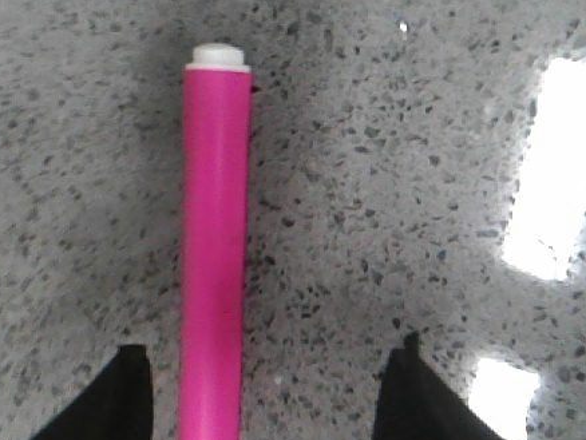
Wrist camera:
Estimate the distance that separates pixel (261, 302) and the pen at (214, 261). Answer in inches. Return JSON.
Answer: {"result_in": 0.9}
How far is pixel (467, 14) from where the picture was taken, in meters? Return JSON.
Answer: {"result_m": 0.155}
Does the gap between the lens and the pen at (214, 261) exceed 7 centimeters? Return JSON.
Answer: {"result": true}
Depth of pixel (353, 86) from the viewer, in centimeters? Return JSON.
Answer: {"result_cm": 16.1}
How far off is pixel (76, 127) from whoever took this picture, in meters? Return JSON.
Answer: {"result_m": 0.173}
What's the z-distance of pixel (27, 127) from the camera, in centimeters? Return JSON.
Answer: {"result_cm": 17.5}
